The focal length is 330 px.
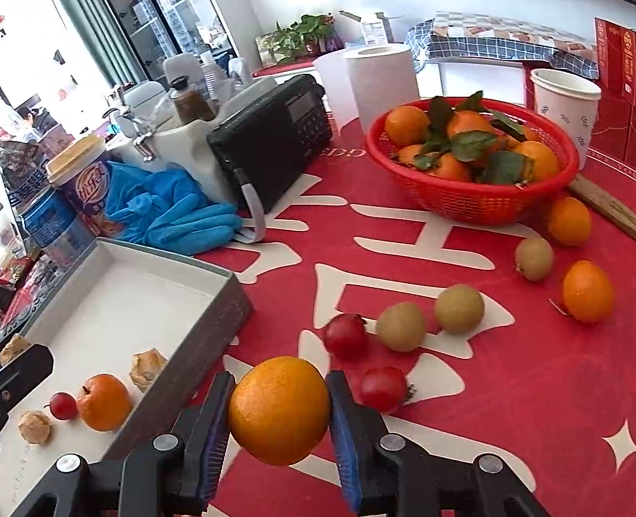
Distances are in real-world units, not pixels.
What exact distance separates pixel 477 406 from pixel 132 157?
374mm

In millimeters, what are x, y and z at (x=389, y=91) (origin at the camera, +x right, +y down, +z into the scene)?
(79, -176, 311)

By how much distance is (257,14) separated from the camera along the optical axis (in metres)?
1.643

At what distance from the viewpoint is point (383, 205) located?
0.264 meters

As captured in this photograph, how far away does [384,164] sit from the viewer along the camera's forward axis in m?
0.212

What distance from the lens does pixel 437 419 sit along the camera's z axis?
0.136 m

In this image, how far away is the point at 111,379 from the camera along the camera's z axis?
0.547 feet

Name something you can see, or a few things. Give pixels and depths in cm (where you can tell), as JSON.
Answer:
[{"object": "radio", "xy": [271, 144], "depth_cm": 28.1}, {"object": "tray", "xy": [148, 299], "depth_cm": 24.9}, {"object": "paper cup", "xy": [563, 106]}, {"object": "small red fruit", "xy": [64, 406], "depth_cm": 16.8}]

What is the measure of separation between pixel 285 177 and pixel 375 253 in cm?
13.0

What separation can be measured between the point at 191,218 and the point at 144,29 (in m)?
2.523

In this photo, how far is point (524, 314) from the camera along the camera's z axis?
16.2 cm

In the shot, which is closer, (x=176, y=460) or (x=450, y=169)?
(x=176, y=460)

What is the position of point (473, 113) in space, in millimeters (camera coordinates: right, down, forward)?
(107, -100, 191)

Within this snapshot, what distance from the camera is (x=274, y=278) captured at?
23.3 centimetres

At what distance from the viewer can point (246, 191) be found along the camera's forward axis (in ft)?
0.784

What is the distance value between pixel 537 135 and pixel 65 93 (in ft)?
12.283

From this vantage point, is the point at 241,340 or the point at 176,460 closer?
the point at 176,460

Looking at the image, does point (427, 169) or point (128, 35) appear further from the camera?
point (128, 35)
